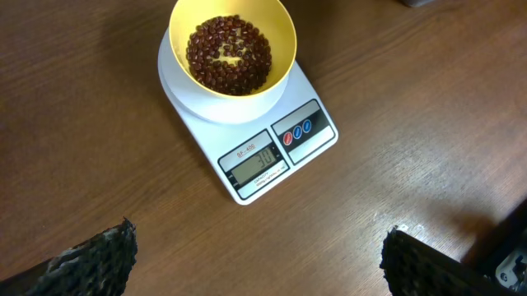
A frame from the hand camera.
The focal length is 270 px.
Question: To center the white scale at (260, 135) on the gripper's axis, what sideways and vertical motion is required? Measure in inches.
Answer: 0.2 inches left, 2.0 inches down

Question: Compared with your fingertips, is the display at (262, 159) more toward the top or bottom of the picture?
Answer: top

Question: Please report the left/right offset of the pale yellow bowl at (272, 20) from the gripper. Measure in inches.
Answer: 0.3 inches right

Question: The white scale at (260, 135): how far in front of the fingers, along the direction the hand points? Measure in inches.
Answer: roughly 8.4 inches

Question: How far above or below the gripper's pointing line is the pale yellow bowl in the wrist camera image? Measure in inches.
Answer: 2.8 inches up

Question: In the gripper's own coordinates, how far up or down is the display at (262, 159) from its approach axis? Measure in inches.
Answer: 3.0 inches down

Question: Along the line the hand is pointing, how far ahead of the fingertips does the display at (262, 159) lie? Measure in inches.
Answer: roughly 8.0 inches

